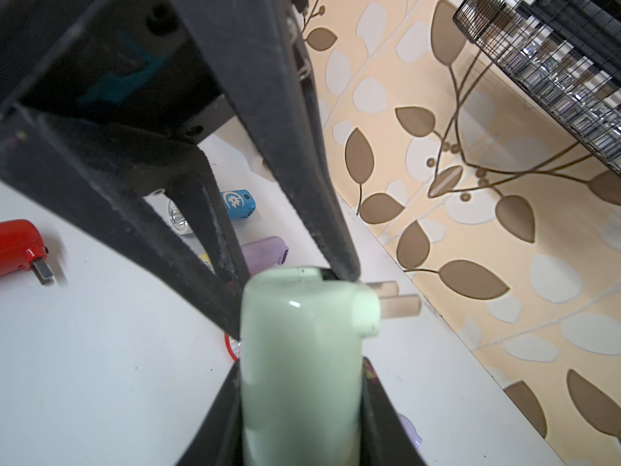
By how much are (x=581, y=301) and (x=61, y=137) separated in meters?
0.647

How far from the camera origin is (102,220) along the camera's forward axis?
6.8 centimetres

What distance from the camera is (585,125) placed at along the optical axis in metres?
0.289

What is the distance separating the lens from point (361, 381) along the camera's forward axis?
78 millimetres

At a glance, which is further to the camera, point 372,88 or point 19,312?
point 372,88

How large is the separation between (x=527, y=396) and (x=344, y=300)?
0.661 m

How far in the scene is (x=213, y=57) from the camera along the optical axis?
50 mm

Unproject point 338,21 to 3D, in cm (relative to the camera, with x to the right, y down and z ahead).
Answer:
(5.9, -43.0, 56.4)

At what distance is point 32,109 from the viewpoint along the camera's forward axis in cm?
5.9

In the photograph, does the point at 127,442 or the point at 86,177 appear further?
the point at 127,442

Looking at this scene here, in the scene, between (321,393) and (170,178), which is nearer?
(321,393)

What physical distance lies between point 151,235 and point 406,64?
580 mm

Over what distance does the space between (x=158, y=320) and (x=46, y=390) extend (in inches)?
3.22

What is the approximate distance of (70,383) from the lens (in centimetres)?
18.6

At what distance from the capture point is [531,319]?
19.27 inches

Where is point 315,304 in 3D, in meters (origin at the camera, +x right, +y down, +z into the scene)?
(0.001, 0.017, 0.069)

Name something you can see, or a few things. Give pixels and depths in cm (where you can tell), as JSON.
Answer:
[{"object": "table", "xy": [43, 383], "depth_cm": 17.9}, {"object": "purple flashlight", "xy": [264, 254]}, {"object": "pale green flashlight", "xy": [297, 315], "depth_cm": 6.8}]

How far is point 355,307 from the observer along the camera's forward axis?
0.074 metres
